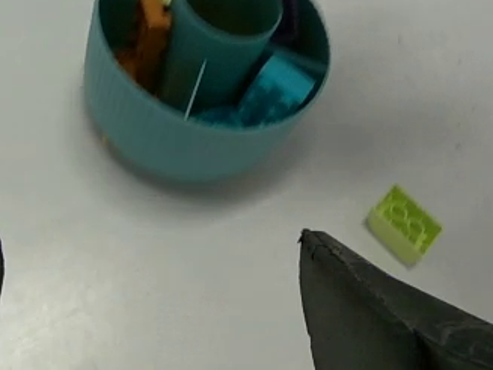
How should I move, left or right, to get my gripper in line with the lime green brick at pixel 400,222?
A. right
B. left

A. right

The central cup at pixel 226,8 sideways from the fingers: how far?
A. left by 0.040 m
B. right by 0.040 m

B. right by 0.040 m

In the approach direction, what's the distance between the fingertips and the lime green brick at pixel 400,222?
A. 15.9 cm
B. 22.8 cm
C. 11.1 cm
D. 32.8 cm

A. 15.9 cm

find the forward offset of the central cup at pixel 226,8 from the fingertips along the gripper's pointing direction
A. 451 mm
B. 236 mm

B. 236 mm

